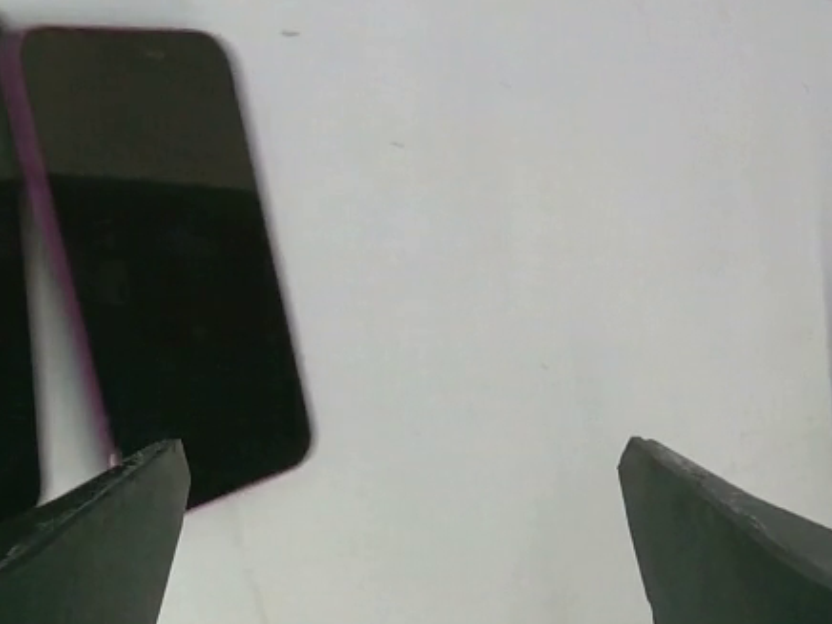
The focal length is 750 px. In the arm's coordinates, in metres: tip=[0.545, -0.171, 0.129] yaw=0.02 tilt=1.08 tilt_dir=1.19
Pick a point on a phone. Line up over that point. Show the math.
Phone: pixel (130, 138)
Spot straight below the gripper: (205, 429)
Offset right in the picture: about -0.026 m
Offset up in the picture: about 0.090 m
Picture right, in the arm's axes = (cos(yaw), sin(yaw)) = (cos(0.02), sin(0.02)) = (1.000, 0.020)
Picture up, in the arm's axes = (-sin(yaw), cos(yaw)) = (-0.020, 1.000)
Move = offset right * picture right + offset up * picture up = -0.026 * (1.000, 0.020) + 0.090 * (-0.020, 1.000) = (-0.028, 0.089) m
New position = tip + move = (0.545, -0.171) + (-0.028, 0.089) = (0.517, -0.082) m
Distance to move = sqrt((-0.028)^2 + 0.089^2) = 0.093 m
Lined up before the move (within 0.02 m)? 0.093 >= 0.02, so no
